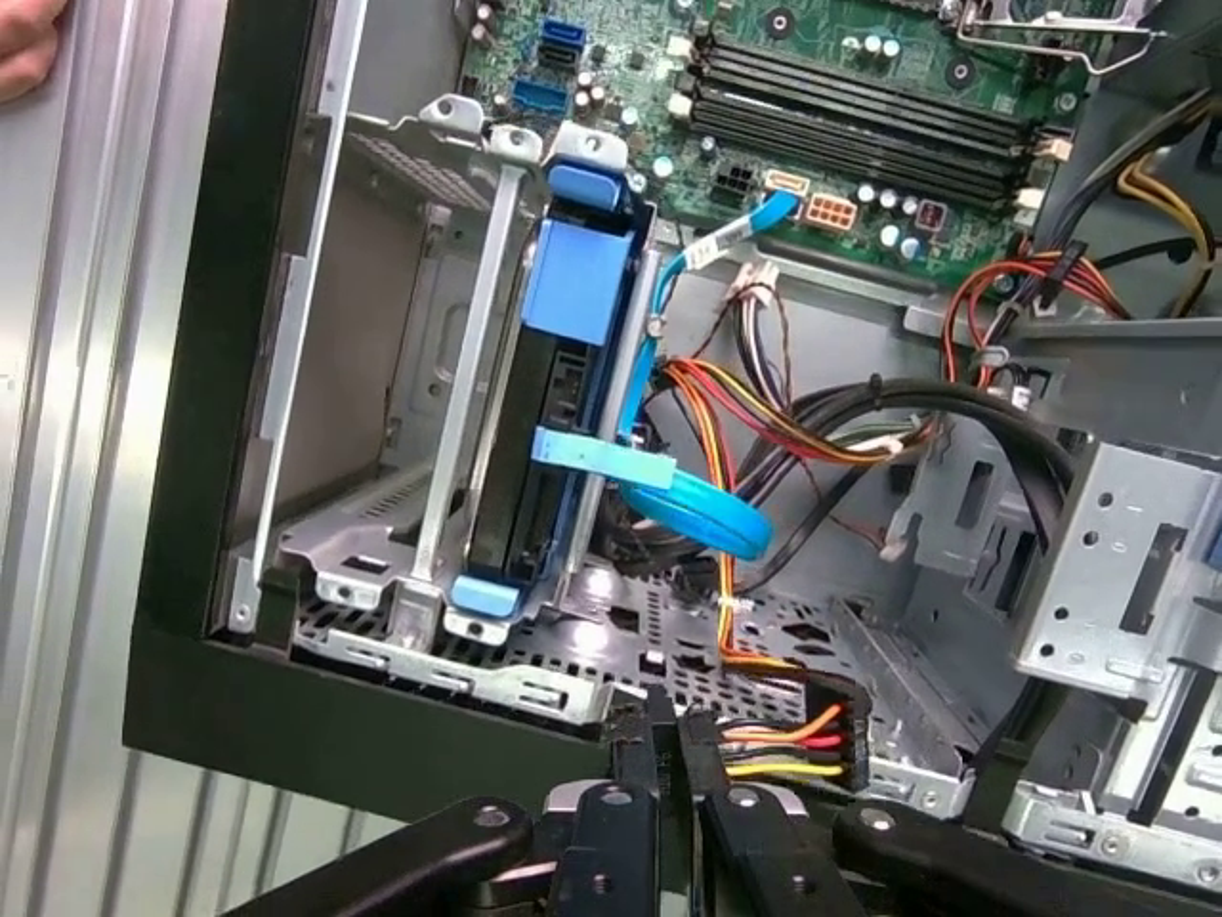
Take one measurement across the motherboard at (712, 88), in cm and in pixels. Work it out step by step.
Real size ≈ 24.0 cm
Edges: (472, 32), (1054, 168)
Size in pixels = sqrt((1054 - 472)^2 + (168 - 32)^2) = 598 px
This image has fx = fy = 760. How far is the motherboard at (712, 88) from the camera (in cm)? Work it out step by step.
Distance from the camera = focal length * real size / size in pixels = 760 * 24.0 / 598 = 30.5 cm
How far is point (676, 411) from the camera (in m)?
0.329
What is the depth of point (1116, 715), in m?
0.200
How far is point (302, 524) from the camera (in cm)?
22.5
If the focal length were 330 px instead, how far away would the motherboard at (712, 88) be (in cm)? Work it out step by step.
Distance from the camera = focal length * real size / size in pixels = 330 * 24.0 / 598 = 13.2 cm
